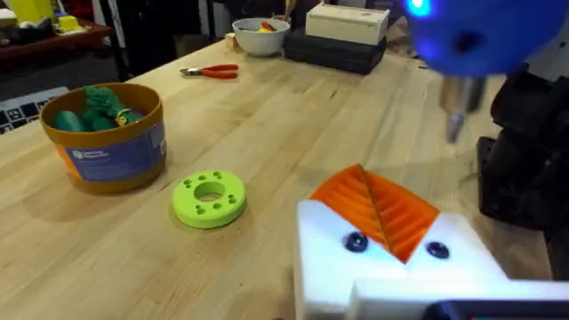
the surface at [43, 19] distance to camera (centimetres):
127.7
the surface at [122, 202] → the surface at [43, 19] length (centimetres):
130.1
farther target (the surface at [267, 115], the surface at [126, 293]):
surface at [267, 115]
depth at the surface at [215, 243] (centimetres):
35.8
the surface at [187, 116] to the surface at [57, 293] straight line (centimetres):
35.5
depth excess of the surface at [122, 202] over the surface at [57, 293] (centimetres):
10.1
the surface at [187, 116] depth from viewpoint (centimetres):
59.0
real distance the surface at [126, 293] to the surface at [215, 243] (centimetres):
9.7
